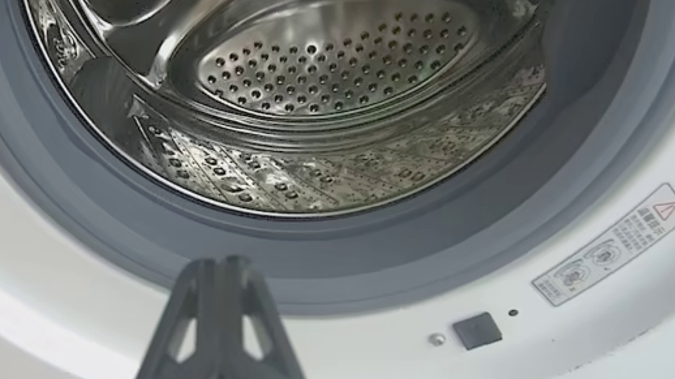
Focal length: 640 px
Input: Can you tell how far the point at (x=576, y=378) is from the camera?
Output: About 38.4 cm
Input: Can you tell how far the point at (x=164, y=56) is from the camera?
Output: About 71.0 cm
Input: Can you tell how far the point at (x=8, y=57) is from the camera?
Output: About 31.3 cm
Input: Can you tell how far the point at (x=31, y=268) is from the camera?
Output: About 36.1 cm
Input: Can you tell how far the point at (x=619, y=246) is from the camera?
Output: About 35.9 cm
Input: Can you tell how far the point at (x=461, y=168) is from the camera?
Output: About 39.4 cm
